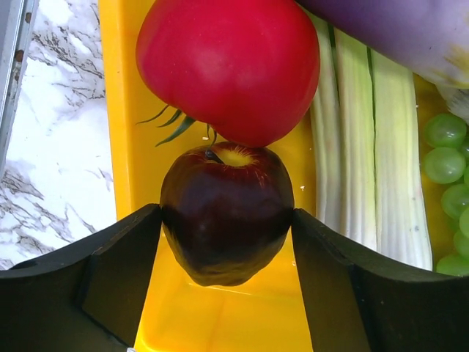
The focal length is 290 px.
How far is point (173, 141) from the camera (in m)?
0.168
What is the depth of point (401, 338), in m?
0.055
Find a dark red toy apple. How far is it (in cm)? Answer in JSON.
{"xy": [227, 203], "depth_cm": 12.2}
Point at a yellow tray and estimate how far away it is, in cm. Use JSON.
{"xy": [258, 315], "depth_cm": 20.0}
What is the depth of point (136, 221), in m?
0.117
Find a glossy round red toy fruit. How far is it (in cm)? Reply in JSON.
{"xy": [235, 64], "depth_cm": 10.3}
